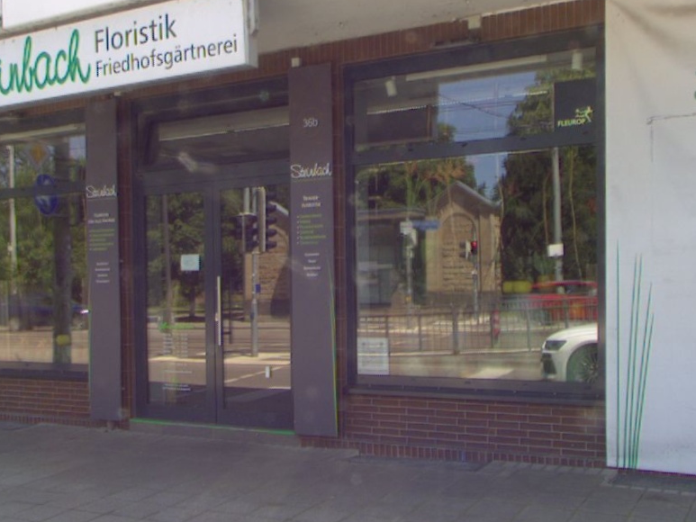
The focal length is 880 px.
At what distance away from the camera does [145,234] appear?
27.7ft

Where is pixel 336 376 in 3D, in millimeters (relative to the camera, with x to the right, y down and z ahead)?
(-114, 920, 7265)

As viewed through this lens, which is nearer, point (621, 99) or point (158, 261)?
point (621, 99)

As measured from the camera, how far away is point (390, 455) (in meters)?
7.15

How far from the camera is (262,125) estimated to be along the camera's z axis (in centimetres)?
924

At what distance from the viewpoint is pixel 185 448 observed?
24.8 ft

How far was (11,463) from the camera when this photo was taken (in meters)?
7.10

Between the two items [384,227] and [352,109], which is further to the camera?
[384,227]

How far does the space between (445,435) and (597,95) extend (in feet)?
8.81

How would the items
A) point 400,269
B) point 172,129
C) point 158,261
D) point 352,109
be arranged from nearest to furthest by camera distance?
1. point 352,109
2. point 400,269
3. point 158,261
4. point 172,129

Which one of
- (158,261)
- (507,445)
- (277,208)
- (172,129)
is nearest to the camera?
(507,445)

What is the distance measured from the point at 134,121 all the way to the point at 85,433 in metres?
2.93

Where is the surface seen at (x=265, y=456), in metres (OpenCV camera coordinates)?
(-0.69, 1.54, 7.13)

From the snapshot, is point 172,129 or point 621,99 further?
point 172,129

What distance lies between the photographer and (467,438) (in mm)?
6903

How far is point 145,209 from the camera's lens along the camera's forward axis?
8439 mm

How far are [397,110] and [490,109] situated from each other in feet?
3.27

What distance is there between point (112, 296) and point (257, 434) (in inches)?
77.1

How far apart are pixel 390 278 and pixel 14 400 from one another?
13.9 ft

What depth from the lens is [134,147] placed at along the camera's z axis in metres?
8.46

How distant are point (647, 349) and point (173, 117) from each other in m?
4.73

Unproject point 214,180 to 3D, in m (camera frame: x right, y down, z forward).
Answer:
(-1.23, -0.70, 8.03)

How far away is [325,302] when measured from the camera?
7298 mm
